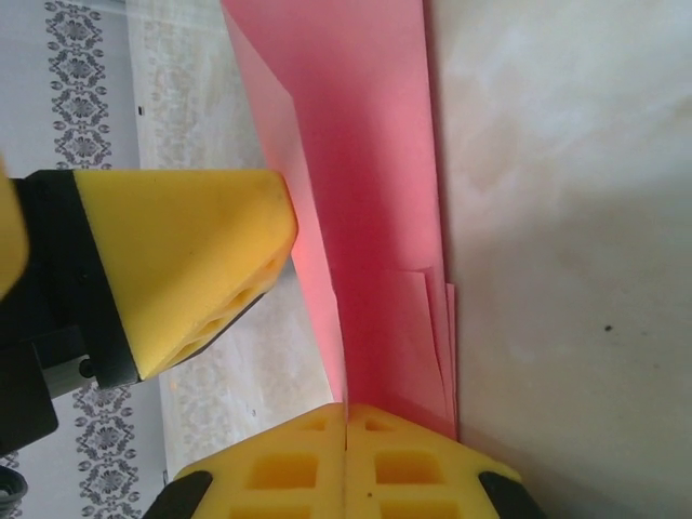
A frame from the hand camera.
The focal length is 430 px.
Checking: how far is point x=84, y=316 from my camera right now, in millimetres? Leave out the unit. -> 98
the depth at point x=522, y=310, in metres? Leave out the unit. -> 0.07
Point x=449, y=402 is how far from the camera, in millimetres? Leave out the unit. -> 81
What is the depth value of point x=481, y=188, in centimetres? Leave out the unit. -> 7
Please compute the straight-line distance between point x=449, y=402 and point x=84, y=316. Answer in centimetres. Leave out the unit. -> 8
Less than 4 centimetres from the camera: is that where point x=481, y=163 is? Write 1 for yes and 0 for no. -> 0
